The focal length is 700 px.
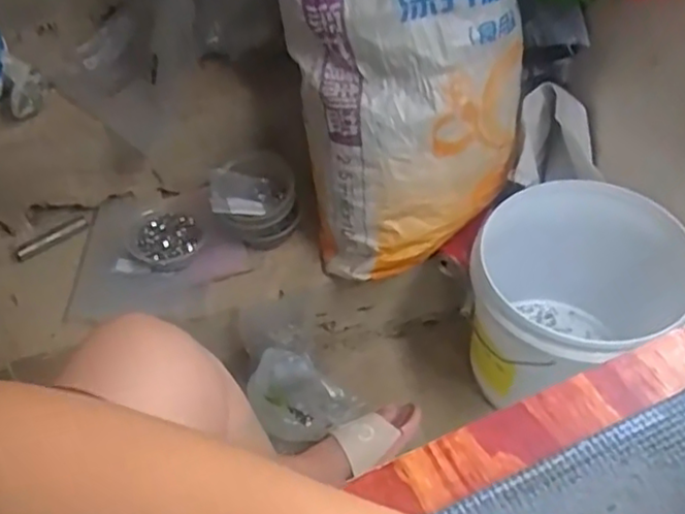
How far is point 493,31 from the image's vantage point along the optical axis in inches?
34.54

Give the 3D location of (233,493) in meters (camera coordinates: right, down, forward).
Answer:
(-0.041, 0.089, 0.258)

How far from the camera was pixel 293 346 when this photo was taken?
1057 mm

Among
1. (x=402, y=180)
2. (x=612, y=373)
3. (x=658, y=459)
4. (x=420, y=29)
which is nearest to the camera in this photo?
(x=658, y=459)

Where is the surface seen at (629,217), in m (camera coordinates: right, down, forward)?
(0.415, -0.057, 1.058)

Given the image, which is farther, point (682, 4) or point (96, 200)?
point (96, 200)

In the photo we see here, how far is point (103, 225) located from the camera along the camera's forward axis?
1140 millimetres

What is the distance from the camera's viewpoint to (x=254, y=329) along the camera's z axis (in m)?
1.065

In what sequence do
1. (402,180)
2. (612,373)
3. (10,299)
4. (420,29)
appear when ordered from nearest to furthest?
(612,373)
(420,29)
(402,180)
(10,299)

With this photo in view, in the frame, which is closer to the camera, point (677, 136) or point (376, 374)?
point (677, 136)

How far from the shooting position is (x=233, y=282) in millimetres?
1061

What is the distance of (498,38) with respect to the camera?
34.81 inches

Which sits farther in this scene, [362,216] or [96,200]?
[96,200]

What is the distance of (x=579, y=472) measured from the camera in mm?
344

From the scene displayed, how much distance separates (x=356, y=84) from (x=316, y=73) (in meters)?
0.057

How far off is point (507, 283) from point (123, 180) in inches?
25.64

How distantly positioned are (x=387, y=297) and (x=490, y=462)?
30.88 inches

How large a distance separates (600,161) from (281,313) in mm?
543

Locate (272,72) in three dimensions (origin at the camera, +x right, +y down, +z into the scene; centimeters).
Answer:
(-11.5, -30.0, 114.8)

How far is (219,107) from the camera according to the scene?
42.34 inches

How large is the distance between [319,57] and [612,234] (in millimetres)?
515

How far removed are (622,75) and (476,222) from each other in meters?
0.282

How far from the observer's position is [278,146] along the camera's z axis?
1202 mm
